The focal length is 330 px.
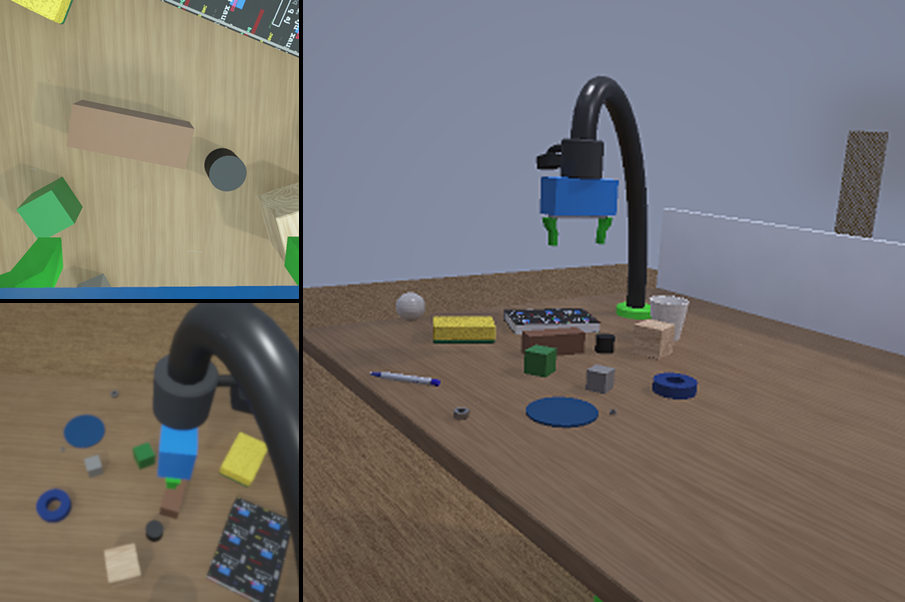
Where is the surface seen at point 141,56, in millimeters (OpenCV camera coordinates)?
(-7, -90, 315)

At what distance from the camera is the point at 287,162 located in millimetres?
341

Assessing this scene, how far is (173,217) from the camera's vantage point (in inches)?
14.04

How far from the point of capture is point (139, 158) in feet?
0.979

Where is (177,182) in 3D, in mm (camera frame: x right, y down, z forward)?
(30, 35, 346)

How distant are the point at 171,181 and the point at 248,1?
18.6 cm

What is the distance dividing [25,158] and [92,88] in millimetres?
102

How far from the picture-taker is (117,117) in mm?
289

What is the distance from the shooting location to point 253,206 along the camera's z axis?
353 millimetres

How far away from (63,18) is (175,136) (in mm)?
148

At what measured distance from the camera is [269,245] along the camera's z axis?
365 millimetres

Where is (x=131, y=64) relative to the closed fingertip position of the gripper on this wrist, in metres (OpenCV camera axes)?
(-0.028, -0.127, 0.177)

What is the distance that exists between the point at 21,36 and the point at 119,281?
28.0 centimetres

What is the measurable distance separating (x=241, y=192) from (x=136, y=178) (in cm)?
11.3

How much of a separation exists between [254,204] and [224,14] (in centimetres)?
19.6

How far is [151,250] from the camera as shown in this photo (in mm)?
366

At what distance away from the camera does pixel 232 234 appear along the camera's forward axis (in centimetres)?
36.1

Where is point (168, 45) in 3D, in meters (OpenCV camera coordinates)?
(0.018, -0.099, 0.313)

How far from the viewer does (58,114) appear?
12.97 inches
